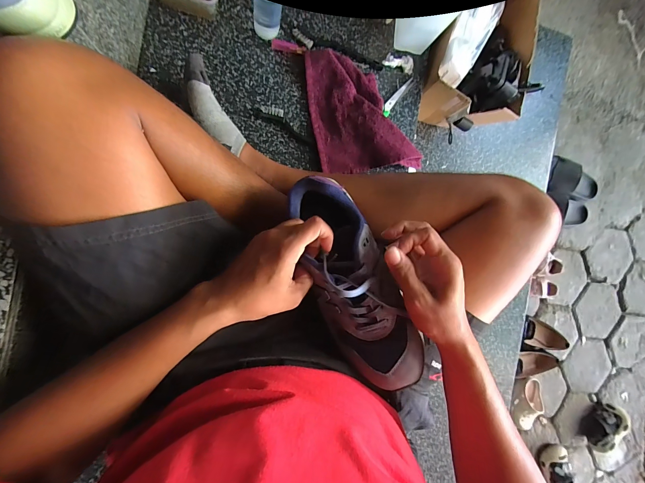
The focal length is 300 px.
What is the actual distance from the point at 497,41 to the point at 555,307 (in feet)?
2.866

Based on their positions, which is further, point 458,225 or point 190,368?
point 458,225

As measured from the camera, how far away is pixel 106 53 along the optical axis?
0.399 meters

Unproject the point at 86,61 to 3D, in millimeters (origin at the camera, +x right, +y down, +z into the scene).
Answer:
(-210, -161, 270)

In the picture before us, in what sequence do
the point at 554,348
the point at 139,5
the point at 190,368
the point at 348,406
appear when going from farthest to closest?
the point at 554,348 → the point at 139,5 → the point at 190,368 → the point at 348,406

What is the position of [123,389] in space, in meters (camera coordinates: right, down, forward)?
(-0.181, 0.135, 0.277)

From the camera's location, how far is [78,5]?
0.335 metres

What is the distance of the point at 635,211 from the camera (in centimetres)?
110.2

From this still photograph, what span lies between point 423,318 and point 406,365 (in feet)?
0.221

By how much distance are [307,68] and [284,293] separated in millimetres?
415

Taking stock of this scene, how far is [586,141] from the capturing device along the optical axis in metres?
1.038

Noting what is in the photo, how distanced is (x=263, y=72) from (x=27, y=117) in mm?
381

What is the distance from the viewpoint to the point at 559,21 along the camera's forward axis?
3.181 ft

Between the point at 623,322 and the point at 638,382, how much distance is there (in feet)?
0.732

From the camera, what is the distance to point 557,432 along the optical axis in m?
1.051

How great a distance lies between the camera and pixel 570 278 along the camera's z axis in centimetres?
106.0

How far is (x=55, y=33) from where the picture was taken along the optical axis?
293 mm

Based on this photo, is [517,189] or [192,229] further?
[517,189]

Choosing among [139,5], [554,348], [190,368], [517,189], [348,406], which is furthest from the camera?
[554,348]

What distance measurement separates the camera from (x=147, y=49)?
48.9cm

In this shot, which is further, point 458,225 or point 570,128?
point 570,128

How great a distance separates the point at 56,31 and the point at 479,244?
525 millimetres

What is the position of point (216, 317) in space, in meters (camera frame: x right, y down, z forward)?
(-0.104, 0.075, 0.298)
